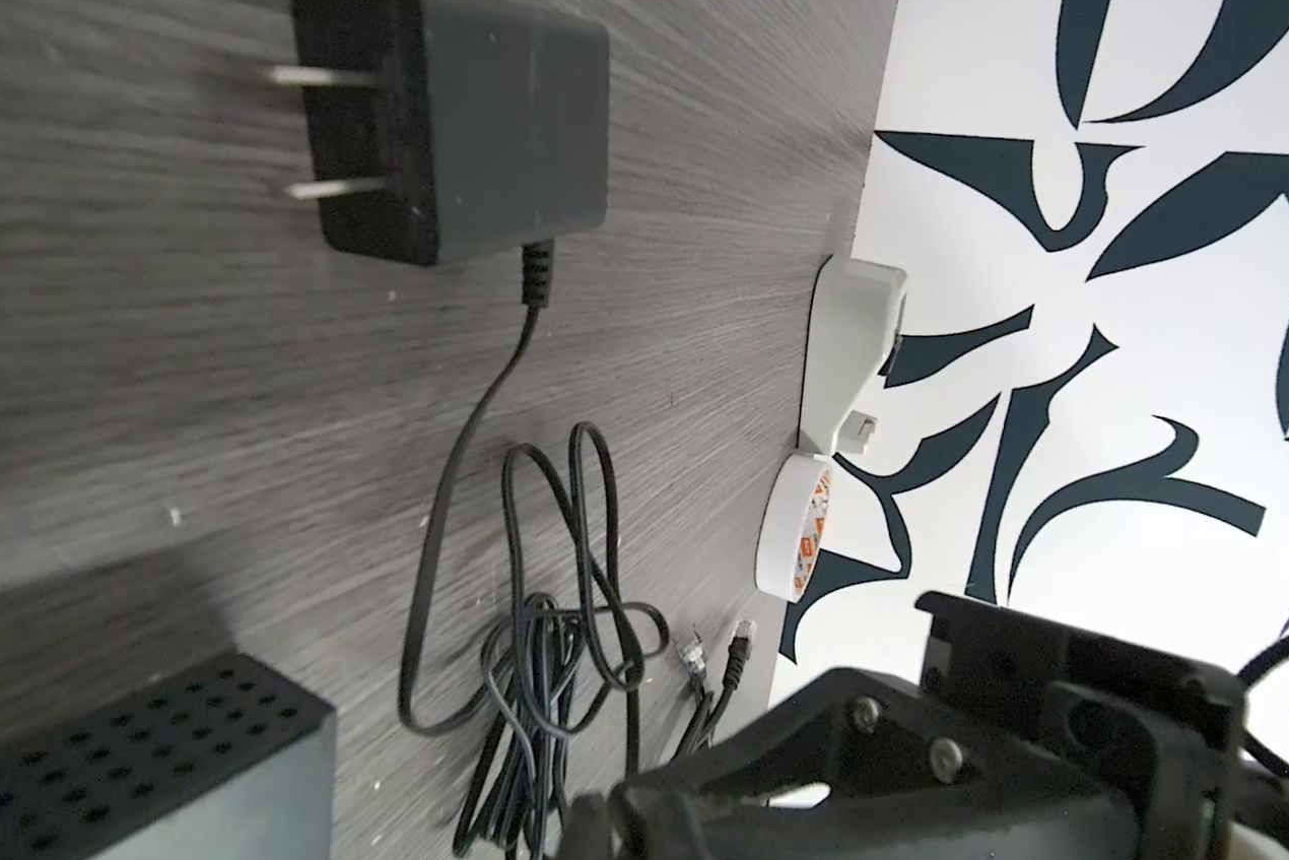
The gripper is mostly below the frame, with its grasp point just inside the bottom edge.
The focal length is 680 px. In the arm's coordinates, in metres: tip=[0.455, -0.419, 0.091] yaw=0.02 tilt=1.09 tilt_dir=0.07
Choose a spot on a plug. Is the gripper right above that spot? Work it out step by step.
Plug: pixel (452, 90)
Spot straight below the gripper: (276, 674)
Gap right in the image ≈ 0.027 m
Gap up in the image ≈ 0.089 m
Image right, in the arm's axes = (cos(yaw), sin(yaw)) = (cos(0.02), sin(0.02)) = (1.000, 0.020)
Image up, in the arm's axes = (-sin(yaw), cos(yaw)) = (-0.020, 1.000)
Move = gap right × image right + gap up × image up = 0.027 × (1.000, 0.020) + 0.089 × (-0.020, 1.000) = (0.025, 0.090) m
New position = tip + move = (0.455, -0.419) + (0.025, 0.090) = (0.480, -0.329) m
Distance to move = √(0.025² + 0.090²) = 0.093 m
Lined up (within 0.02 m)? 0.093 ≥ 0.02, so no
